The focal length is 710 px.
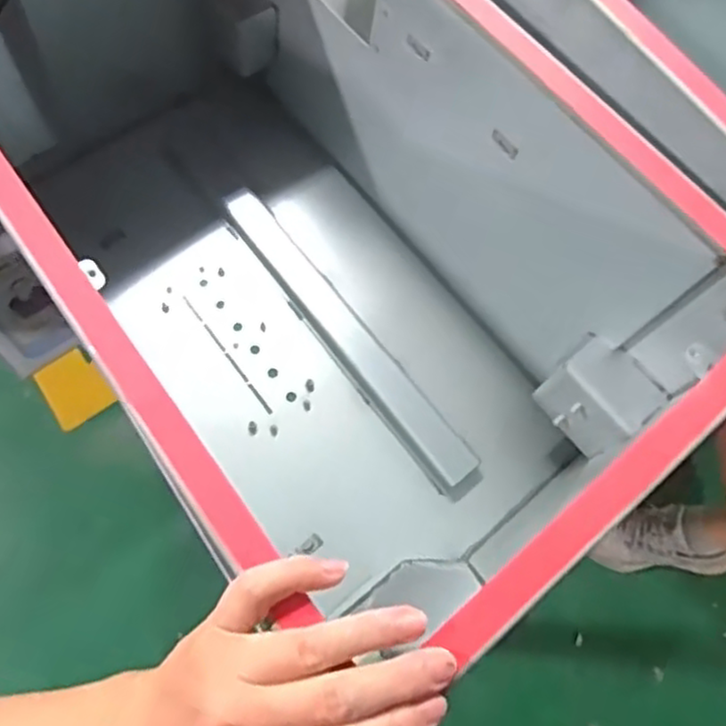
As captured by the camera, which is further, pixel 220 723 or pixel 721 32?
pixel 721 32

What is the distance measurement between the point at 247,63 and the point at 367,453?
38.0 cm

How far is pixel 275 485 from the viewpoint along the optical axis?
61.9 centimetres

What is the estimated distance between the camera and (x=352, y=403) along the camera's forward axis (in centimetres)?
64.4

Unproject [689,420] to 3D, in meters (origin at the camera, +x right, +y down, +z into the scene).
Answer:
(0.148, 0.023, 0.334)

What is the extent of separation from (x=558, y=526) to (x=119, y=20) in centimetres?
58.7

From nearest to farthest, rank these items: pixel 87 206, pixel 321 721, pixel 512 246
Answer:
pixel 321 721 < pixel 512 246 < pixel 87 206

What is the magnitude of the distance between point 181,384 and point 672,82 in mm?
441

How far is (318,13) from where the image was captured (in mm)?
547

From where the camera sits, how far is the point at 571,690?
1322 millimetres

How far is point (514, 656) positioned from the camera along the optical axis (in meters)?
1.33

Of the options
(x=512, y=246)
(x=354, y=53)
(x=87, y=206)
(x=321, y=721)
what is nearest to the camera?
(x=321, y=721)

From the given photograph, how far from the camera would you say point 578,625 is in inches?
52.60

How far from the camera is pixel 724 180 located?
0.41 metres

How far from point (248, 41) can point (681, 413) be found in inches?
19.52

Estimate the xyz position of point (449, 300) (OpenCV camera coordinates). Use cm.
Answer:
(8.1, -6.3, 67.6)

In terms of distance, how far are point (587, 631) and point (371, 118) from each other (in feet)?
3.48

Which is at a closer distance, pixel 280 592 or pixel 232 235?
pixel 280 592

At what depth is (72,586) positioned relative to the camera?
1.28 meters

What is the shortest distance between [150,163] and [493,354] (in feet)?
1.28

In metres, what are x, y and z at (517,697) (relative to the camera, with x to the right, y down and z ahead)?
(0.260, 0.555, 1.313)

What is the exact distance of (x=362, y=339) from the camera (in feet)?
2.17
